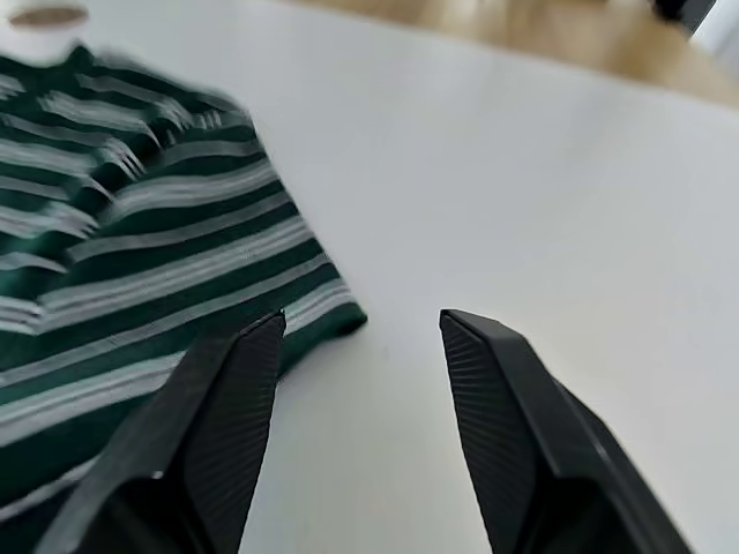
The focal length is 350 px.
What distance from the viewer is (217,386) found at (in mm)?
61

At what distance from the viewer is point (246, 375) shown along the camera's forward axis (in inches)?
2.86

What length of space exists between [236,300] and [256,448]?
0.067m

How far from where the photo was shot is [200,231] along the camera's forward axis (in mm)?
141

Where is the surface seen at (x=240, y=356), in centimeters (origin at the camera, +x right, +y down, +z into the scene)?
(-2.6, 1.2, 7.1)

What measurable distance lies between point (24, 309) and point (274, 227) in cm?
8.6

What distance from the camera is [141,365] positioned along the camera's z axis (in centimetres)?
11.0

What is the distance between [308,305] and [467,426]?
0.244 feet

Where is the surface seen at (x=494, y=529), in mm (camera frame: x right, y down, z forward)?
(24, 43, 66)

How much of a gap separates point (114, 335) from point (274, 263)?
0.058 m

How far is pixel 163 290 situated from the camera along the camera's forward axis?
125mm

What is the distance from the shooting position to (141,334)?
0.379 ft

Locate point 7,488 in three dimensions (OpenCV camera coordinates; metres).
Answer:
(-0.087, 0.046, 0.081)

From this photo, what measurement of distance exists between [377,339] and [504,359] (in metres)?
0.067

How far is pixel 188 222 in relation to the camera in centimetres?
14.1

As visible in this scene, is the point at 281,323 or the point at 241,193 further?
the point at 241,193

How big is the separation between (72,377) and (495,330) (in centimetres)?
11.7

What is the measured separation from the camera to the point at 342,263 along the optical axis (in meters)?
0.149

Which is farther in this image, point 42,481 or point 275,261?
point 275,261

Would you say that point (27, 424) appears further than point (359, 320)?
No

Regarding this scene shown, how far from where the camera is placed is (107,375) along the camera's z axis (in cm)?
10.5
